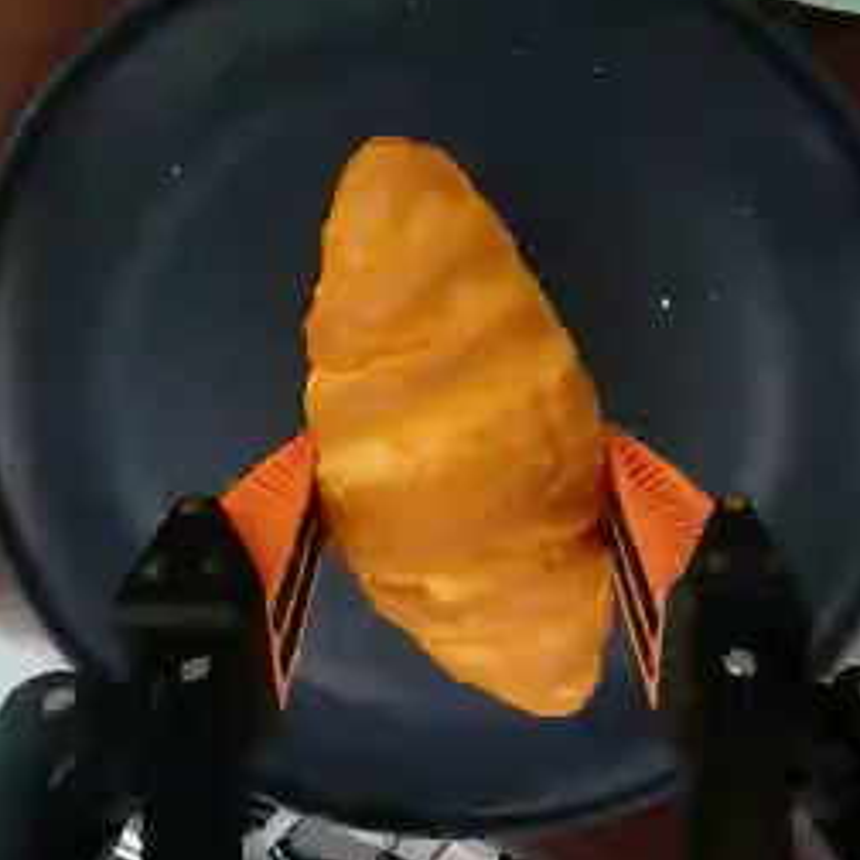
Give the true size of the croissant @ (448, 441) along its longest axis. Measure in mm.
115 mm
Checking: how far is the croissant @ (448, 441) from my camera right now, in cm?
16.2 cm
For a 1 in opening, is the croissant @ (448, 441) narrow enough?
no
